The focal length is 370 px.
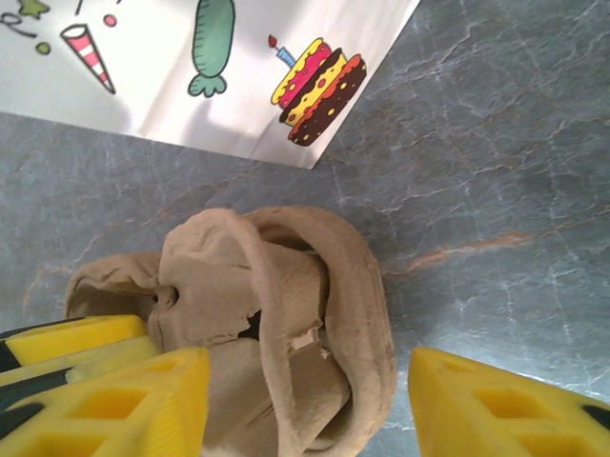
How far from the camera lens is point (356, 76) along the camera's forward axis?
0.588 feet

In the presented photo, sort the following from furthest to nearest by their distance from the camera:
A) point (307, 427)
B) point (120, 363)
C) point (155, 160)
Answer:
point (155, 160)
point (120, 363)
point (307, 427)

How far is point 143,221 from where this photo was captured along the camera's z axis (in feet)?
0.960

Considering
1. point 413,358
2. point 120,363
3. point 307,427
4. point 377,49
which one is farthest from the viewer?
point 377,49

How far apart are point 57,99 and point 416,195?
0.147 m

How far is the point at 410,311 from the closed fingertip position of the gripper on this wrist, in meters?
0.105

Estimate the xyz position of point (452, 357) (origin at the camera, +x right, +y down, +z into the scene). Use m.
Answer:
(0.032, 0.030, 0.083)

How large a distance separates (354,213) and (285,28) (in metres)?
0.099

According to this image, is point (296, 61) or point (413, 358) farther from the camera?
point (296, 61)

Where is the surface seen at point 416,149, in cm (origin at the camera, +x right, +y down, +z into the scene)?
(5.2, -3.7, 18.1)

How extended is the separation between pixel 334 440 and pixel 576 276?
0.380 ft

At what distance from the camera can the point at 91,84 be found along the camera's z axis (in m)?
0.098

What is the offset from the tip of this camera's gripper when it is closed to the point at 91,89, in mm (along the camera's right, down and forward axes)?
(-59, -72, 6)

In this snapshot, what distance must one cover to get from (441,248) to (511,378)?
4.25 inches

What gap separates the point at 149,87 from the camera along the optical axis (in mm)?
110

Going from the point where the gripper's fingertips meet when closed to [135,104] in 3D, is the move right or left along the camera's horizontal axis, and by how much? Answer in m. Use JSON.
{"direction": "left", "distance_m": 0.052}

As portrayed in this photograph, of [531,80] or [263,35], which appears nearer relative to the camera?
[263,35]

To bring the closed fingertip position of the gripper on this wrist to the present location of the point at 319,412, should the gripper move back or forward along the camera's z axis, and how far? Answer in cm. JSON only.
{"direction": "forward", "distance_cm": 3.4}

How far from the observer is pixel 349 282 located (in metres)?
0.134

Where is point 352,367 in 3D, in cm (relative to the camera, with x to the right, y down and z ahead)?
(1.5, 5.1, 13.3)

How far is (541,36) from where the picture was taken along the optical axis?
152mm

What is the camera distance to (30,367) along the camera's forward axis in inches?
5.52

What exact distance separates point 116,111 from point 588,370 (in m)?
0.196

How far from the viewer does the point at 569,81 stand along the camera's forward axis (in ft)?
0.485

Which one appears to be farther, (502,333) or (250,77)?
(502,333)

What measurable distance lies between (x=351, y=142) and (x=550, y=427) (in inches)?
6.32

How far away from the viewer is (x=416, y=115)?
0.590ft
